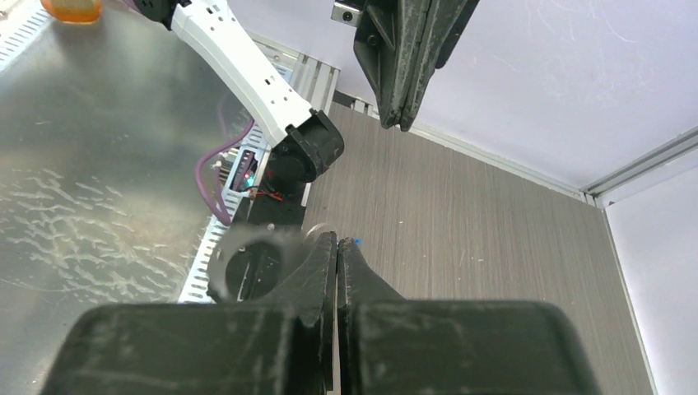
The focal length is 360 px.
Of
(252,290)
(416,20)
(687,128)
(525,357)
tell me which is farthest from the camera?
(687,128)

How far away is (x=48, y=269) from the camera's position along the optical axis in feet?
1.341

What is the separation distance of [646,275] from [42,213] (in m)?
1.075

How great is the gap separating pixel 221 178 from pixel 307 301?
1.635 feet

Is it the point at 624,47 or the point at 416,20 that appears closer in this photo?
the point at 416,20

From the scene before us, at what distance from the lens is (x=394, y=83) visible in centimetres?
16.7

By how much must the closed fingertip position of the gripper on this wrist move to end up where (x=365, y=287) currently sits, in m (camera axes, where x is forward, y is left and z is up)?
(-0.059, -0.008, -0.004)

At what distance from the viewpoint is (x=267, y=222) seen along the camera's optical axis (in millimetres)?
527

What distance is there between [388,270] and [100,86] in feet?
1.741

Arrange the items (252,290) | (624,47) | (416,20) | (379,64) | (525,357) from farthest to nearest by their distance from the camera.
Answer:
(624,47)
(252,290)
(379,64)
(416,20)
(525,357)

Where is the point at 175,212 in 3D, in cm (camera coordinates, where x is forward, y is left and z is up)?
(49.1, 23.4, -1.5)

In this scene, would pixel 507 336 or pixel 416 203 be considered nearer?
pixel 507 336

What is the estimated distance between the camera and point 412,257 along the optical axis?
0.600 m

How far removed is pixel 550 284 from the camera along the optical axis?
2.241 ft

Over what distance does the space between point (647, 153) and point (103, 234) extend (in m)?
1.068

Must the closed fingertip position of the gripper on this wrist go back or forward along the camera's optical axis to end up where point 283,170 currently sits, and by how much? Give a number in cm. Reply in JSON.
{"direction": "forward", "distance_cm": 33.2}

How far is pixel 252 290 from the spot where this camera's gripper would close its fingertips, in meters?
0.367

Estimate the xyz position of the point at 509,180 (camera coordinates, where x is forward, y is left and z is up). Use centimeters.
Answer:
(78.8, -36.7, 4.7)

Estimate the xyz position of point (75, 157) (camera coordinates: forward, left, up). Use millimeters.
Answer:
(478, 365, 60)

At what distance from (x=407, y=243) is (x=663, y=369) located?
0.557m

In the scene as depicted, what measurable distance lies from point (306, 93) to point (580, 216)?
26.84 inches

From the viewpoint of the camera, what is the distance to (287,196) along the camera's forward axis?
55.3cm

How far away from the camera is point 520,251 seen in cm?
69.7

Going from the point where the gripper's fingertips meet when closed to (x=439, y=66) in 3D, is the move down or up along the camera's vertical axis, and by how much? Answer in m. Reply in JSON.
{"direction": "up", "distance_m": 0.103}

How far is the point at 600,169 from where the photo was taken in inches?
34.26

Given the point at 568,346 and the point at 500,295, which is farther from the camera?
the point at 500,295

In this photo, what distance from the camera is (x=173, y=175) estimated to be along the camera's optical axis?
0.515m
